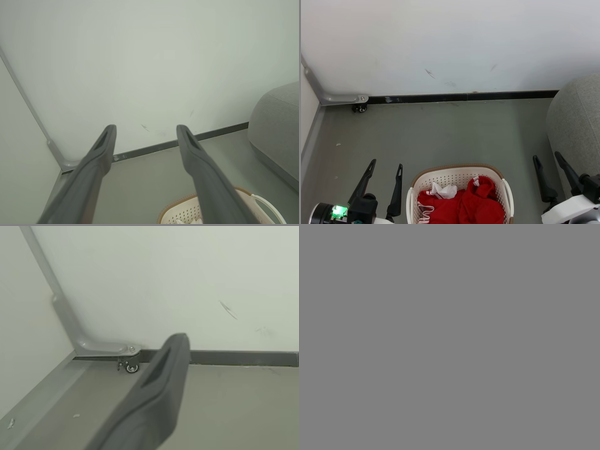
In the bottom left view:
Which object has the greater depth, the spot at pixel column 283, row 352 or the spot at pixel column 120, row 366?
spot at pixel column 120, row 366
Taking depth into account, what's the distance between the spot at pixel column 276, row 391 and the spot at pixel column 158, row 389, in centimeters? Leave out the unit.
74.4
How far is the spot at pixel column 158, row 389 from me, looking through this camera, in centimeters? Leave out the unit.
8.9
